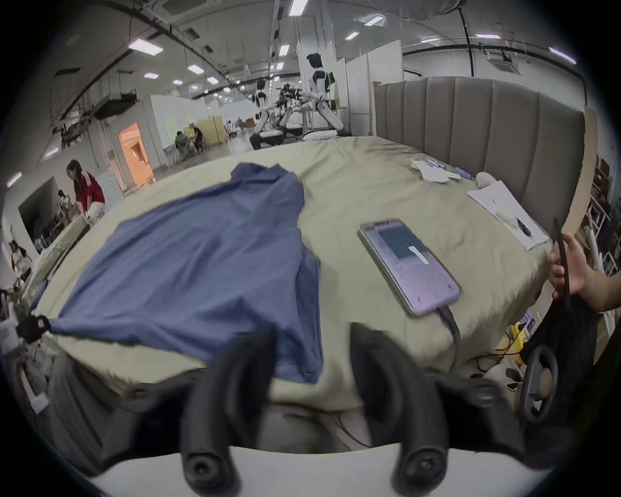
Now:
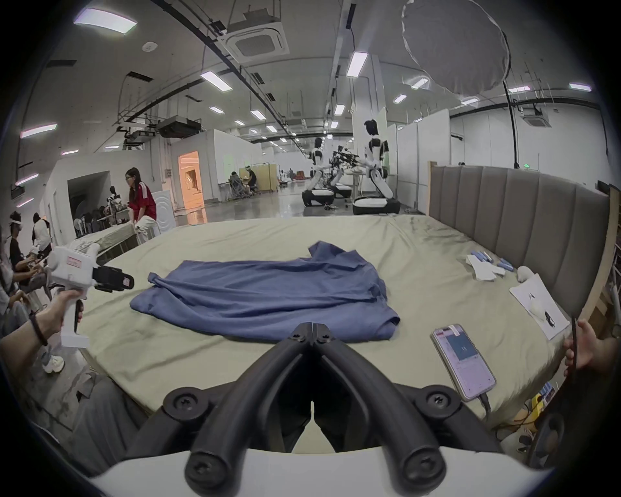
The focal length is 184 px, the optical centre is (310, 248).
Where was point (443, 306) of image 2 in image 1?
[378, 203]
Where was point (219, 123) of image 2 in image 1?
[155, 88]
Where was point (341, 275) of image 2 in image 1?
[258, 189]
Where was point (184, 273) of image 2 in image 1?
[118, 233]
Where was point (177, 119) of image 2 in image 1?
[110, 97]
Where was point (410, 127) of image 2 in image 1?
[359, 59]
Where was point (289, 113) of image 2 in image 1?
[230, 61]
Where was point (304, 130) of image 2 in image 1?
[248, 76]
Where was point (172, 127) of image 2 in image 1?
[107, 106]
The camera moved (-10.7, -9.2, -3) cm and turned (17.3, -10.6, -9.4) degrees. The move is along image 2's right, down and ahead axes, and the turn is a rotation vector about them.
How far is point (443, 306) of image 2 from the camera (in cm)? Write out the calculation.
Match in image 1: (378, 203)
Lens distortion: too large to triangulate
Depth ≈ 32.2 cm
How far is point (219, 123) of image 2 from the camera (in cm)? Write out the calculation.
Match in image 1: (155, 88)
Lens distortion: too large to triangulate
Depth ≈ 689.4 cm
